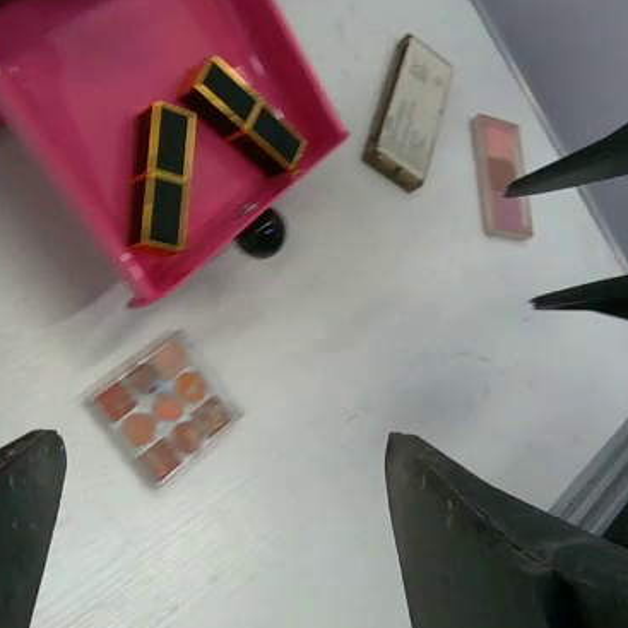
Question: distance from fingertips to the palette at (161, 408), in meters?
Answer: 0.245 m

